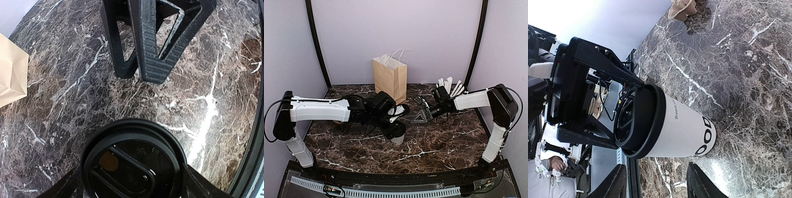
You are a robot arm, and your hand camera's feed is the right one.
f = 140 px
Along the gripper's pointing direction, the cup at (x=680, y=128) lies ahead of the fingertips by 4.9 centimetres.
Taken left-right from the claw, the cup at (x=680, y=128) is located 2.4 centimetres right.
